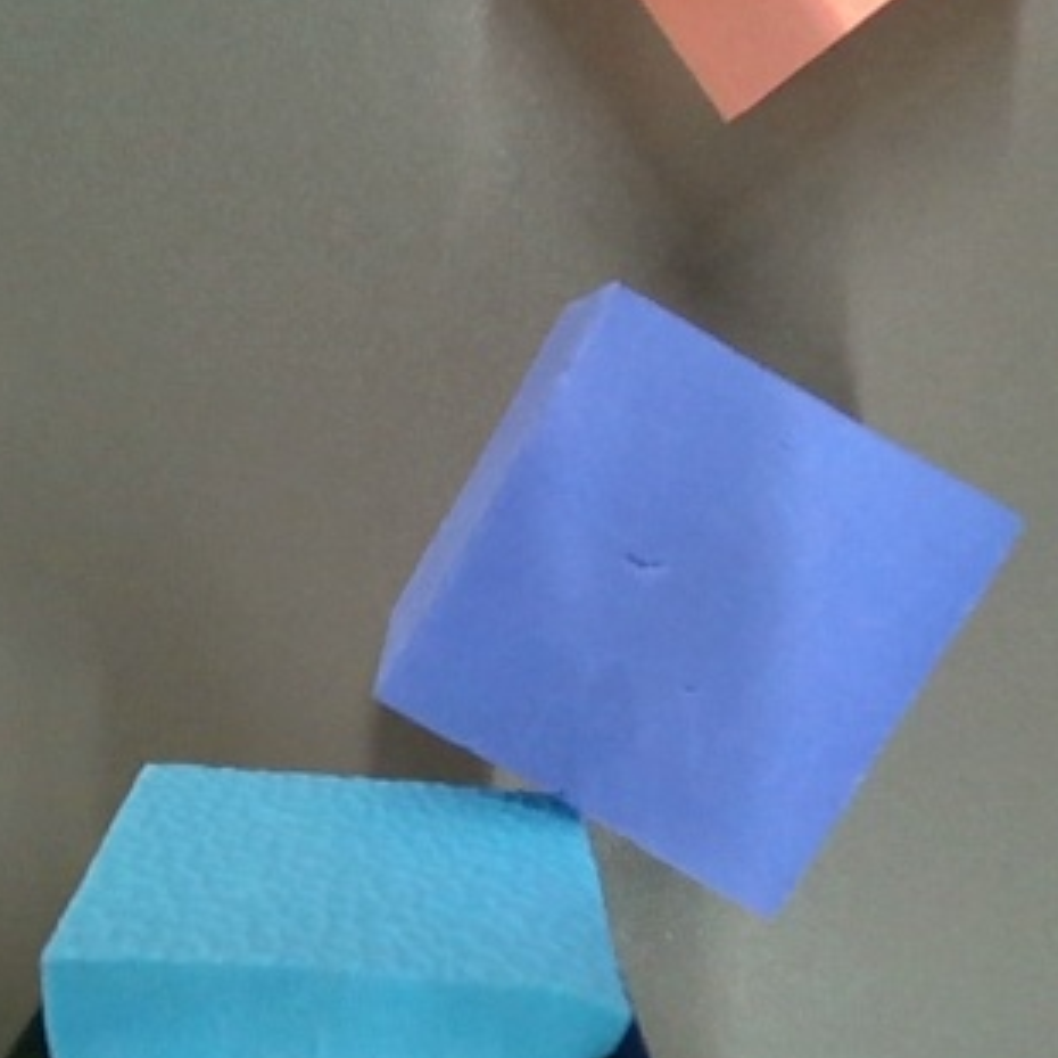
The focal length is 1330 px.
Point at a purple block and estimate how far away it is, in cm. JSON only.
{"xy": [697, 622], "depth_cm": 16.6}
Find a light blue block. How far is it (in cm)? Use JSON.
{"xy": [332, 1056], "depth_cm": 13.1}
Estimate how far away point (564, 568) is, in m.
0.165
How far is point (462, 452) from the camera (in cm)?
22.2
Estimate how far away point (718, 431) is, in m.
0.163
